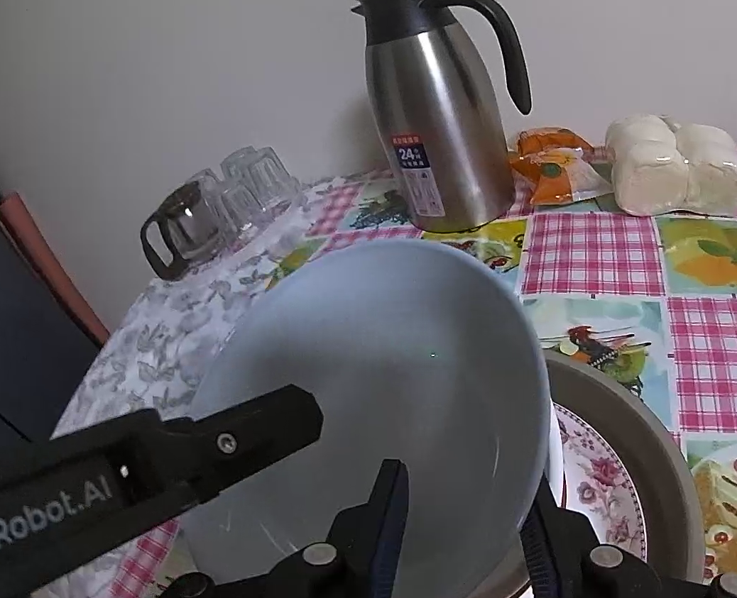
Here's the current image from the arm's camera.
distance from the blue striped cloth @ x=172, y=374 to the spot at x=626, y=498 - not found
distance from camera to the spot at x=240, y=476 - 10.0 cm
Euclidean the spot at x=317, y=298–the jug @ x=439, y=134 - 29.1 cm
estimated depth of the spot at x=253, y=389 - 15.3 cm
farthest of the plate @ x=602, y=482 and the spot at x=130, y=400 - the spot at x=130, y=400
